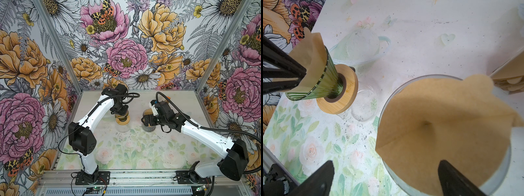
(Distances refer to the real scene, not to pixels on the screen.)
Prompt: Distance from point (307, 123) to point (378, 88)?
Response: Roughly 29.6 centimeters.

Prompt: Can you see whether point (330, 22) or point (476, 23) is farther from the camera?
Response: Point (330, 22).

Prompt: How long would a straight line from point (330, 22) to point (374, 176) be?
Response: Roughly 59.3 centimeters.

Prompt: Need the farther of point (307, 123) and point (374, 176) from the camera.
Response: Point (307, 123).

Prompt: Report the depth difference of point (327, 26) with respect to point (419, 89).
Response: Roughly 37.8 centimeters.

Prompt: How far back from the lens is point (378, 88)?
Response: Roughly 33.1 centimeters.

